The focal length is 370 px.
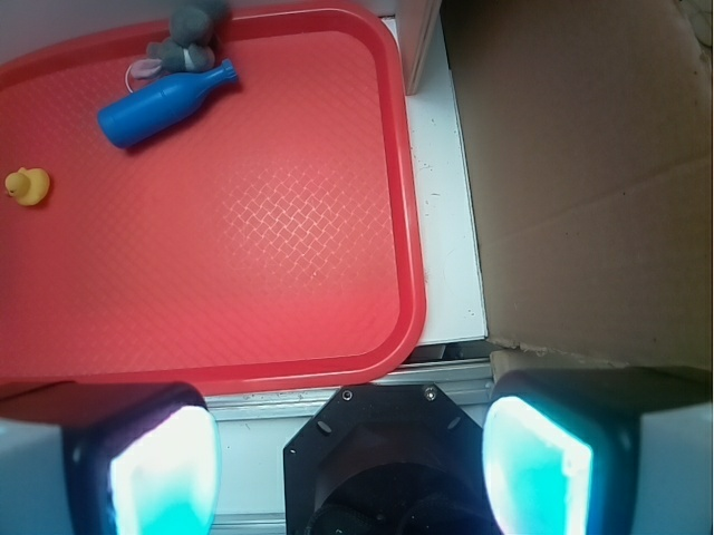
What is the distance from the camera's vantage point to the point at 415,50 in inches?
10.06

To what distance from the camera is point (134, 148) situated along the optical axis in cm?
29.7

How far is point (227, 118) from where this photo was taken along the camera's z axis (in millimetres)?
298

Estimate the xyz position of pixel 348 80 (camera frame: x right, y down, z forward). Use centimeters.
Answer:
(0.8, -15.9, 29.9)

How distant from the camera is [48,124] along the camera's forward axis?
0.985 ft

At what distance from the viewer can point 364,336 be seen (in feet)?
0.931

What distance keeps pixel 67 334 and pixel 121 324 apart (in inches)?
1.92

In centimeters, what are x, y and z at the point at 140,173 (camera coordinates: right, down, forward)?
(-16.4, -8.2, 29.5)

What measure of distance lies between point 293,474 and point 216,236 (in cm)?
18.8

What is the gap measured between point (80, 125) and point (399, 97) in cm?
27.1

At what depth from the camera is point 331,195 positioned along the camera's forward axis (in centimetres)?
29.2

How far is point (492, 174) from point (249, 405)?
24.6 cm

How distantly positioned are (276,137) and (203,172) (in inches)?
2.56

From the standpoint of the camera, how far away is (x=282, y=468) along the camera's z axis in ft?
0.924

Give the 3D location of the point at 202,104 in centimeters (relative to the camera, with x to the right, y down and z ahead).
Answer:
(-11.4, -14.0, 29.9)

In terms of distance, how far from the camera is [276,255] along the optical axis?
0.289 m

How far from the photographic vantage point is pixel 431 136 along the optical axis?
0.979ft

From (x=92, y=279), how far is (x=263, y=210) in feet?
0.497
